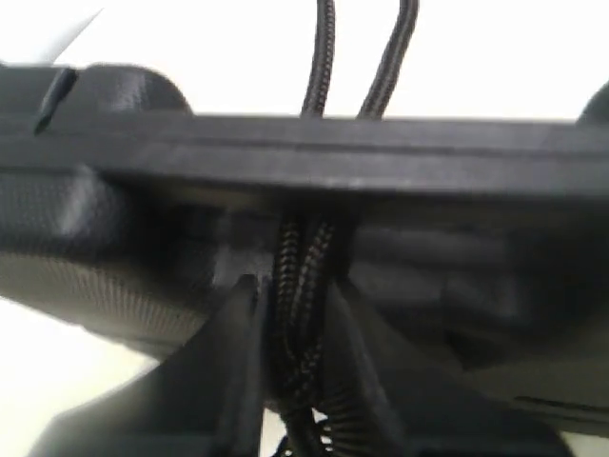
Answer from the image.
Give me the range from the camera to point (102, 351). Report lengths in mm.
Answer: 320 mm
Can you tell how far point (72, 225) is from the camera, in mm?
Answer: 95 mm
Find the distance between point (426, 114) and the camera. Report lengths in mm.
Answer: 380 mm
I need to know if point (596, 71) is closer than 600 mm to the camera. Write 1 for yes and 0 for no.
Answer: 1
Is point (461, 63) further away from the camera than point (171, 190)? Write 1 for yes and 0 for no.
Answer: 1
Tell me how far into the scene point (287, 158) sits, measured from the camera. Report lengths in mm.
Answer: 92 mm
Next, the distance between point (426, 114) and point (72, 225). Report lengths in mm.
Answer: 330 mm
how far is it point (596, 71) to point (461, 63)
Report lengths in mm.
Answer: 102 mm
